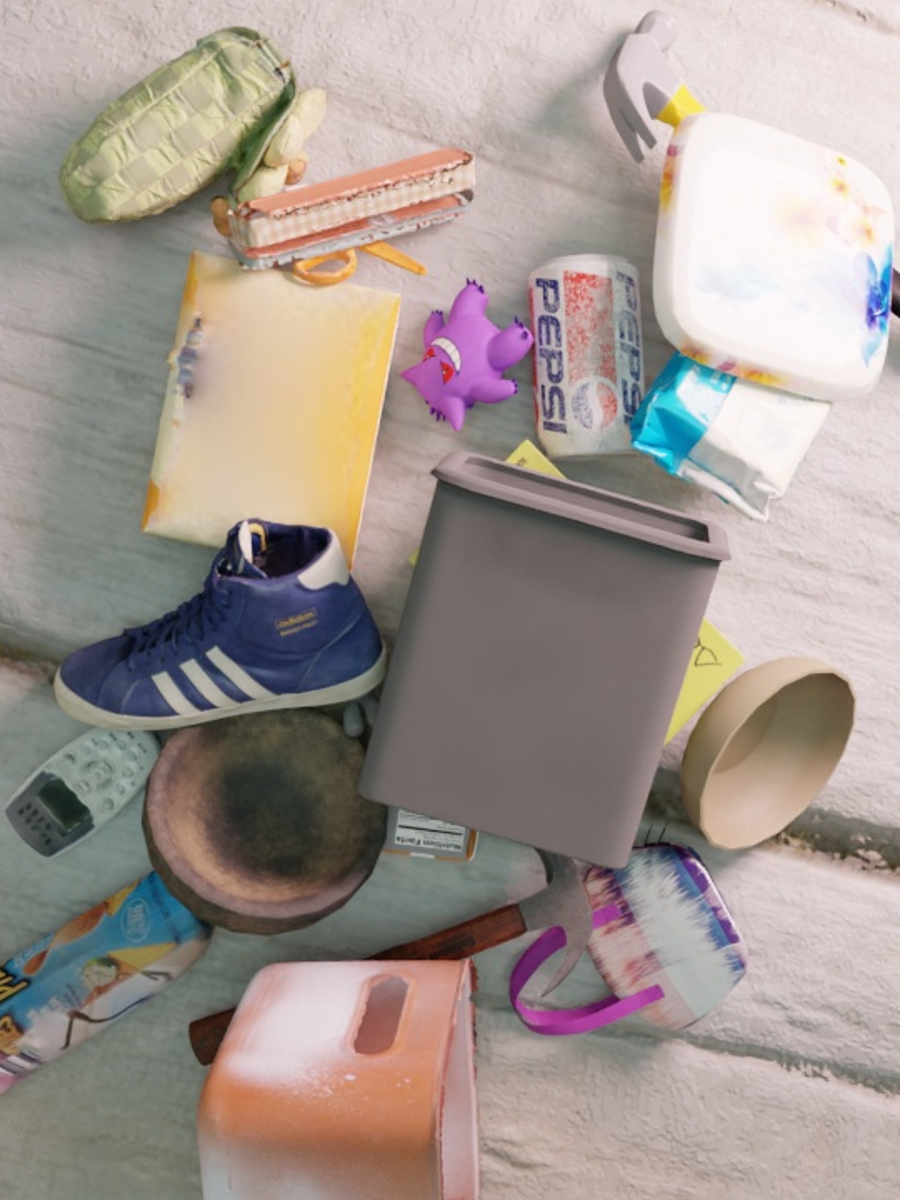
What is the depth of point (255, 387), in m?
1.011
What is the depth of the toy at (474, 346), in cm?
107.9
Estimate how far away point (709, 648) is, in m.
1.041
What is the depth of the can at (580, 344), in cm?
107.8
